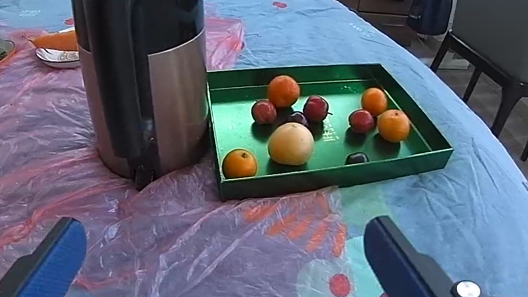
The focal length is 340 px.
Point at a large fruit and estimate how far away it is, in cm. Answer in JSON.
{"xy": [290, 143], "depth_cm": 36.3}
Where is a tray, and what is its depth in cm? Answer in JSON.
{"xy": [233, 92], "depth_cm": 49.6}
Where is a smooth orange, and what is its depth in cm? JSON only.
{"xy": [392, 124], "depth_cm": 39.2}
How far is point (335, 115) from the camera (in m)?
0.454
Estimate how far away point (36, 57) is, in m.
0.582
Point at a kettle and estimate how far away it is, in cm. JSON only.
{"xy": [163, 11], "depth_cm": 26.5}
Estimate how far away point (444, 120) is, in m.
0.424
